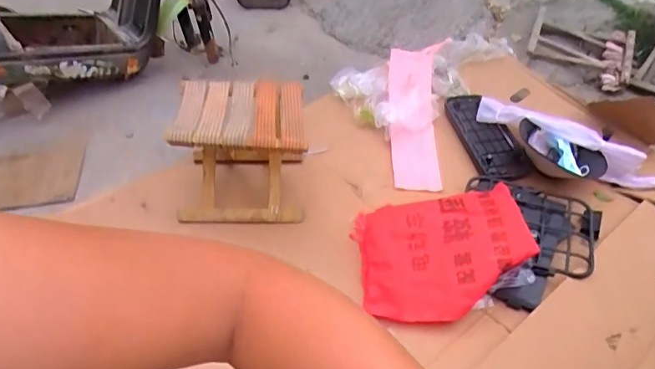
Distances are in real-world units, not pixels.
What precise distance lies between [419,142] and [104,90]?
896mm

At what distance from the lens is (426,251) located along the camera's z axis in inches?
41.18

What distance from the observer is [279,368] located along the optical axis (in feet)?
0.99

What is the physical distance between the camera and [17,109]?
148.0 cm

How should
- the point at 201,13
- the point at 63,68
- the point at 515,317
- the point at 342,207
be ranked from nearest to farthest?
the point at 515,317 → the point at 342,207 → the point at 63,68 → the point at 201,13

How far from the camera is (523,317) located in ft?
3.25

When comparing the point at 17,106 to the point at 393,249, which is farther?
the point at 17,106

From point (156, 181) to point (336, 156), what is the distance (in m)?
0.47

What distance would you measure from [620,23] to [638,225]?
1201 mm

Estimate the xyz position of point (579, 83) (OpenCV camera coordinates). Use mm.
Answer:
(951, -381, 1829)

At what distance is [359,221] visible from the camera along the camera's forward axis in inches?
44.59

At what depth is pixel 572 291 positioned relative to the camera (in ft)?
3.37

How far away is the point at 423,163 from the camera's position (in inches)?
50.62

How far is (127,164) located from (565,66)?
5.090 feet

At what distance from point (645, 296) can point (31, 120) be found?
1634mm

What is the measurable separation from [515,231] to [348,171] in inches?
17.94

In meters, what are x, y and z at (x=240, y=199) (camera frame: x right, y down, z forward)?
(-0.240, 0.042, 1.396)

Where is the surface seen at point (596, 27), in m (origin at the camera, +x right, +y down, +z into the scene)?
(1.088, -0.633, 1.952)

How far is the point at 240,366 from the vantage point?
1.025ft

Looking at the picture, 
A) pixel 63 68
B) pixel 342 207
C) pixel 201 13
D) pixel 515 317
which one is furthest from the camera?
pixel 201 13

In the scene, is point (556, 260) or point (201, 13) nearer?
point (556, 260)

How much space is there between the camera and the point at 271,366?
30.4 cm

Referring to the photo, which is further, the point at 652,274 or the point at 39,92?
the point at 39,92
